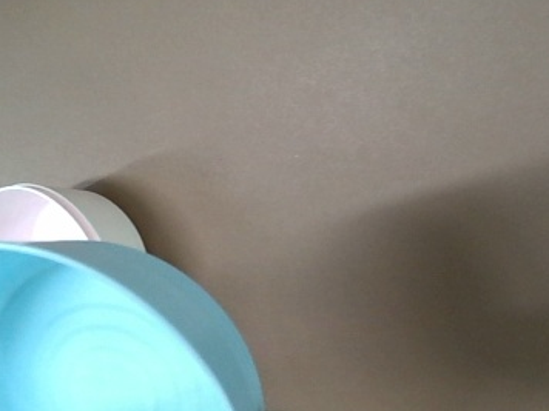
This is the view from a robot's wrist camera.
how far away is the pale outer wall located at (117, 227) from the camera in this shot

14.1 in.

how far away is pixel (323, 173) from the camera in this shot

12.2 in.

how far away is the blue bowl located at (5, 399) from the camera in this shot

7.2 in.

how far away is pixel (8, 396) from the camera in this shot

7.2 in.

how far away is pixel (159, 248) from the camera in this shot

14.5 in.

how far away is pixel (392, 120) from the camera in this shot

11.4 in.

